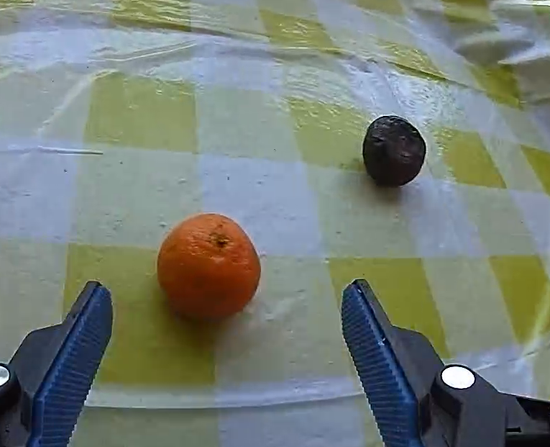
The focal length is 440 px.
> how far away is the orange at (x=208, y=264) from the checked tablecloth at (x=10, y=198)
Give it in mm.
Approx. 95 millimeters.
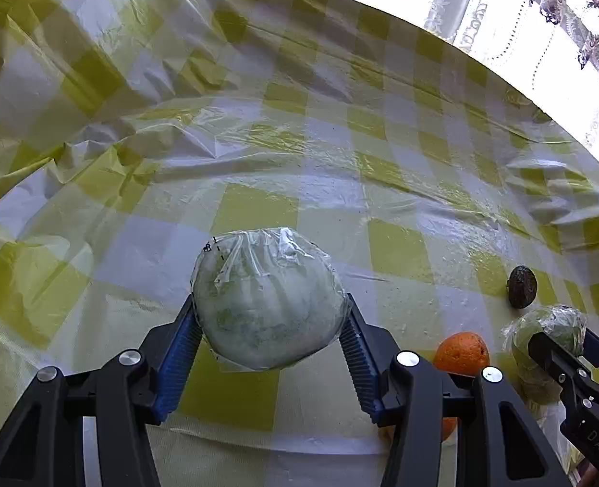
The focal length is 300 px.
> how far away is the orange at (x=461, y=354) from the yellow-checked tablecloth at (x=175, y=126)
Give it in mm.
Approx. 276 millimeters.
